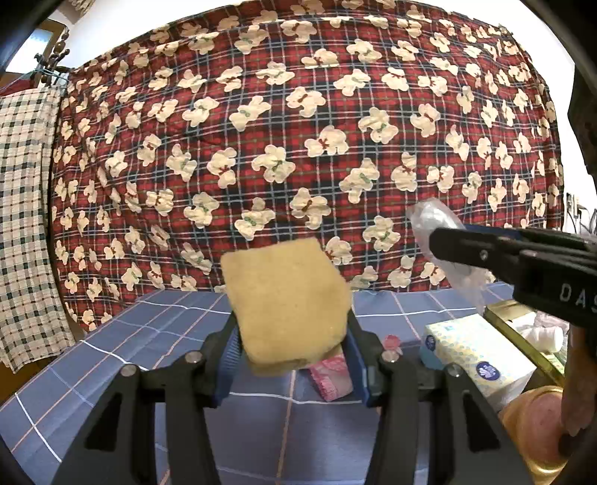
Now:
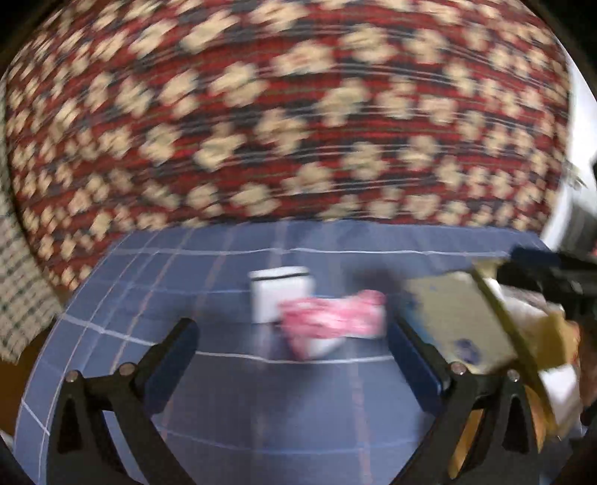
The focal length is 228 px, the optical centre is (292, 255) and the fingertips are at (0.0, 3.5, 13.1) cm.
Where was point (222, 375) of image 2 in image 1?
[250, 412]
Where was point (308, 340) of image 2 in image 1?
[334, 382]
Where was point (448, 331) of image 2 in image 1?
[465, 357]
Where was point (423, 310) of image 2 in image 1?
[438, 344]
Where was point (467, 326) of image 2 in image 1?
[483, 352]
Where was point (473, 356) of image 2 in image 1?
[491, 374]
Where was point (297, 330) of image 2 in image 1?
[324, 374]
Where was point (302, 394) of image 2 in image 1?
[329, 430]
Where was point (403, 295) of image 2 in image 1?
[423, 340]
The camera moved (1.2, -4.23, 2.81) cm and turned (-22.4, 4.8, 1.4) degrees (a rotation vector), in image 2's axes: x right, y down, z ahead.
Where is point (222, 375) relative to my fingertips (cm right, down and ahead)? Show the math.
Match in image 1: (250, 412)
Lens distortion: too large to triangulate
Depth ≈ 19.3 cm
Right of the camera ≈ -6.8 cm
Down from the camera ≈ 11.7 cm
From the fingertips = (right, down, depth) - fingertips = (-6.8, 11.7, 19.3) - (0.0, 3.5, 13.1) = (-6.8, 8.2, 6.2) cm
Would closing now pinch that exact spot? no
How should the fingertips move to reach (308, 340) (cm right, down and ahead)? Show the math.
Match in image 1: (334, 382)
Lens distortion: too large to triangulate
Depth ≈ 18.6 cm
Right of the camera ≈ 1.4 cm
Down from the camera ≈ 7.3 cm
From the fingertips = (right, down, depth) - fingertips = (1.4, 7.3, 18.6) - (0.0, 3.5, 13.1) = (1.4, 3.8, 5.5) cm
Would closing now pinch that exact spot? no
